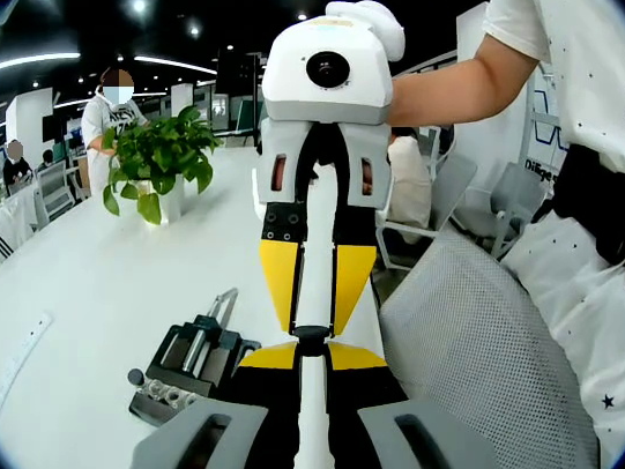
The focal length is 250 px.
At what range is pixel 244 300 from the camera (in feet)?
1.192

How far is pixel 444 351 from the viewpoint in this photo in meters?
0.230

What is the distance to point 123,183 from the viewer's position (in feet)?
1.545

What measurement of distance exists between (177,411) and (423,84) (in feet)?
1.366

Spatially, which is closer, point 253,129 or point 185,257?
point 185,257

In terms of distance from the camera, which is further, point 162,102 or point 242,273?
point 162,102

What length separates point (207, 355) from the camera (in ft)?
0.794

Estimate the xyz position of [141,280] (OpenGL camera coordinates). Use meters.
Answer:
(-0.324, -0.085, -0.377)

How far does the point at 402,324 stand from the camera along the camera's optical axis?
30.9 cm

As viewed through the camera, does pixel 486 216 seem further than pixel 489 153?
No

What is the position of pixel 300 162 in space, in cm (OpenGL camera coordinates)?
(-0.7, 4.4, -14.6)

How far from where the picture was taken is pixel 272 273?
124 millimetres

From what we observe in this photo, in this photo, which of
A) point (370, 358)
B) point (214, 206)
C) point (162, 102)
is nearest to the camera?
point (370, 358)

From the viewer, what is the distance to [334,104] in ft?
0.425

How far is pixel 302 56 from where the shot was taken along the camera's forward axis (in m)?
0.101

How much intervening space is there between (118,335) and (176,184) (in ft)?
1.398

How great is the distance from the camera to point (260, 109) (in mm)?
1696

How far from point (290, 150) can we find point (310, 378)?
0.247 m

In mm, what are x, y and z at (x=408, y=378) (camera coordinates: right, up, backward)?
(121, -179, -251)

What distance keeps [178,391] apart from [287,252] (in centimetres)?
18.6

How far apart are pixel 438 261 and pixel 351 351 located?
0.772 ft

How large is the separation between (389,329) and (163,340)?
0.322 metres

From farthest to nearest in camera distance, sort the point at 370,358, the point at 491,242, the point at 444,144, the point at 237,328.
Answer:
the point at 444,144
the point at 491,242
the point at 237,328
the point at 370,358
